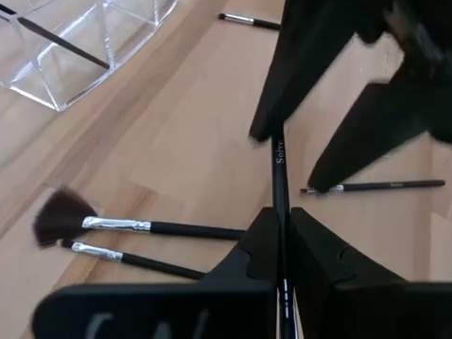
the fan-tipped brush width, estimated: 3.0 cm
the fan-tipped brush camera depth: 19.2 cm
